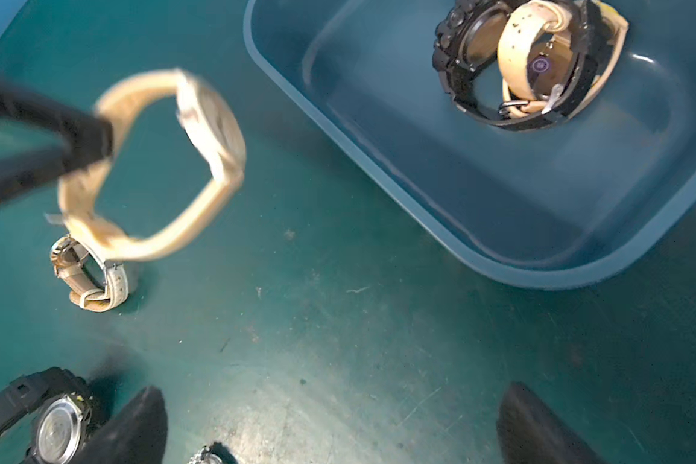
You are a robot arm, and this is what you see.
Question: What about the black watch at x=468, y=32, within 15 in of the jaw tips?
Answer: yes

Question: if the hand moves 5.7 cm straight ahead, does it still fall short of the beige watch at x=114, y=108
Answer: yes

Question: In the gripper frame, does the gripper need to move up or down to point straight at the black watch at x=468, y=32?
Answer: up

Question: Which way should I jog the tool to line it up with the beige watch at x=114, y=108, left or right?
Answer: left

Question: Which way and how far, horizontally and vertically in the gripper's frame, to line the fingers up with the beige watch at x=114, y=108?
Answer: 3.2 in left, 1.8 in up

